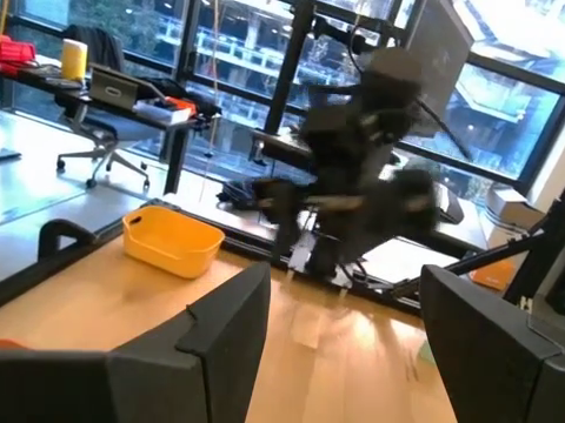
The camera sees the spot at (132, 109) at a depth of 1.90 m.
Relative to the camera, the spot at (519, 55) sits at a depth of 2.87 m.
The spot at (294, 139) is at a depth of 1.22 m.
Of the spot at (118, 68) and the spot at (519, 385), the lower depth value goes to the spot at (519, 385).
The picture puts the spot at (467, 235) at a depth of 1.05 m.
